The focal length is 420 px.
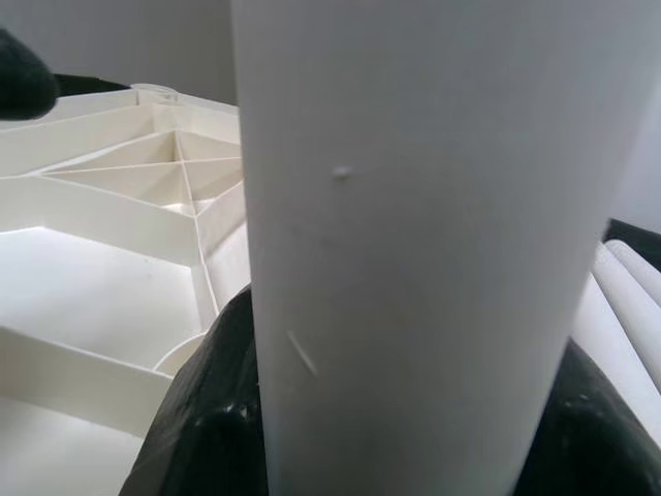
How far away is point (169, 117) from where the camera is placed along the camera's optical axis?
18.69 inches

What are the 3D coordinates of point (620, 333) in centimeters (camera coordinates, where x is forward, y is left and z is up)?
(24.1, -16.7, -5.2)

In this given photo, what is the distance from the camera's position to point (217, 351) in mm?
62

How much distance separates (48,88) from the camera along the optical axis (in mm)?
93

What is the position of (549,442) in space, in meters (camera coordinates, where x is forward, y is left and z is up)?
(0.058, -0.030, -0.028)

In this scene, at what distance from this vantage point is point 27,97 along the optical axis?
0.089 meters

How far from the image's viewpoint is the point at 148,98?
0.489m

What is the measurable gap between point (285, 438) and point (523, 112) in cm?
5.1

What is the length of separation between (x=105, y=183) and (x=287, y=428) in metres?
0.290

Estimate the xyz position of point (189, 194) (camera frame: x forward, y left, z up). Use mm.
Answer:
(325, 109, 37)

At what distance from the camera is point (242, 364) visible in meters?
0.061

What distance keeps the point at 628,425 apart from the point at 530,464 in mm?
14

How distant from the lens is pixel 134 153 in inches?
14.75

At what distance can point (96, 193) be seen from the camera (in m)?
0.267

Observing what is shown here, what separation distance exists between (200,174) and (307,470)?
1.065ft

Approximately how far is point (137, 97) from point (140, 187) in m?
0.236

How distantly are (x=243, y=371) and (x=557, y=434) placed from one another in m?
0.045

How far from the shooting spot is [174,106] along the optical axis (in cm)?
48.3
